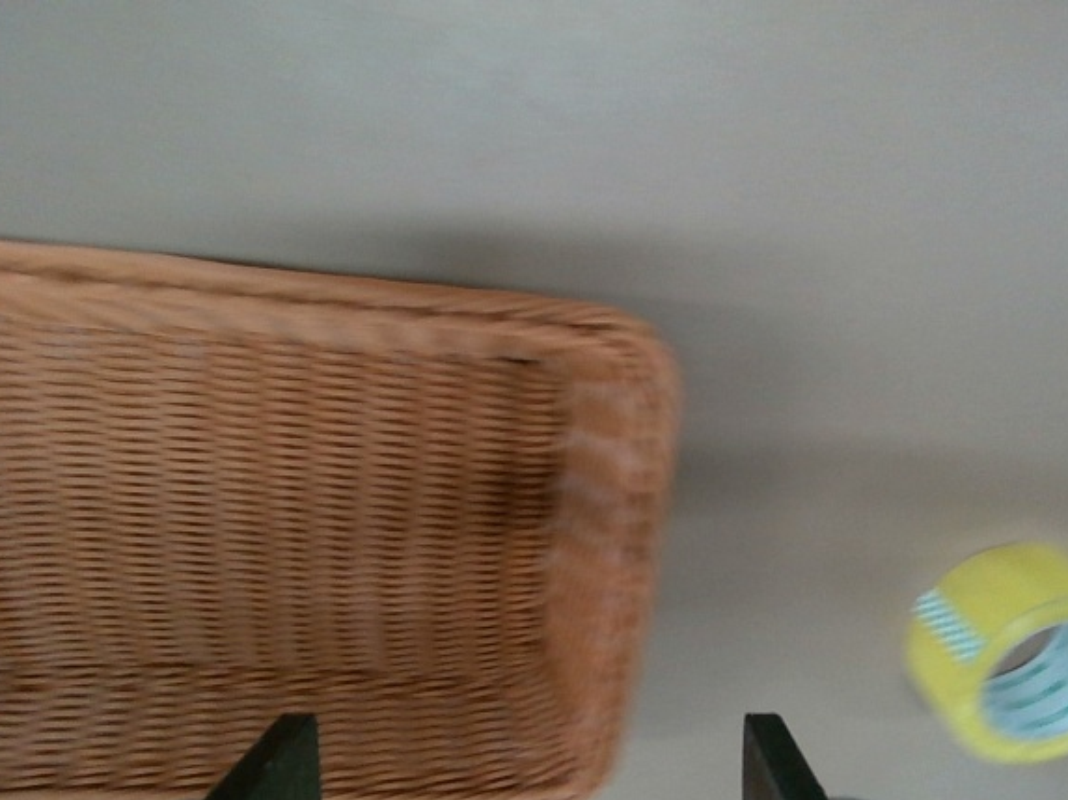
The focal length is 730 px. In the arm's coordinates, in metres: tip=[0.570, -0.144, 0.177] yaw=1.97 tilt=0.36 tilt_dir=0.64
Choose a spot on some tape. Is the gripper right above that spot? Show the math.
Tape: pixel (1016, 633)
Where the gripper would land: (516, 428)
Error right in the image ≈ 0.232 m
Error up in the image ≈ -0.100 m
Image right, in the arm's axes = (cos(yaw), sin(yaw)) = (cos(1.97), sin(1.97)) = (-0.389, 0.921)
Image up, in the arm's axes = (-sin(yaw), cos(yaw)) = (-0.921, -0.389)
Move = error right × image right + error up × image up = 0.232 × (-0.389, 0.921) + (-0.100) × (-0.921, -0.389) = (0.002, 0.253) m
Goal = tip + move = (0.570, -0.144) + (0.002, 0.253) = (0.572, 0.109) m
Distance to move = √(0.002² + 0.253²) = 0.253 m
Lined up (within 0.02 m)? 0.253 ≥ 0.02, so no
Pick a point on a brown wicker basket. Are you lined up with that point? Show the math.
Brown wicker basket: pixel (358, 502)
Where the gripper would land: (516, 428)
Error right in the image ≈ -0.074 m
Error up in the image ≈ -0.031 m
Image right, in the arm's axes = (cos(yaw), sin(yaw)) = (cos(1.97), sin(1.97)) = (-0.389, 0.921)
Image up, in the arm's axes = (-sin(yaw), cos(yaw)) = (-0.921, -0.389)
Move = error right × image right + error up × image up = -0.074 × (-0.389, 0.921) + (-0.031) × (-0.921, -0.389) = (0.057, -0.056) m
Goal = tip + move = (0.570, -0.144) + (0.057, -0.056) = (0.627, -0.200) m
Distance to move = √(0.057² + (-0.056)²) = 0.080 m
Lined up (within 0.02 m)? 0.080 ≥ 0.02, so no
